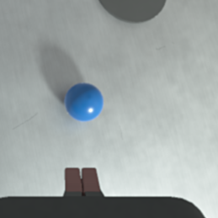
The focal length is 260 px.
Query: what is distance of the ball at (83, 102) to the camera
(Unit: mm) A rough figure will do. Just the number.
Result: 250
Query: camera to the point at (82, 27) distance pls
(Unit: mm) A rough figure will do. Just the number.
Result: 300
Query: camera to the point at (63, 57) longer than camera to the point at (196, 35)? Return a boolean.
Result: false
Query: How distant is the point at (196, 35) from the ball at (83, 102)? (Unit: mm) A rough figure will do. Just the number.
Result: 192
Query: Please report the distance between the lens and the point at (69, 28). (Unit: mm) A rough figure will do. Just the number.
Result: 294
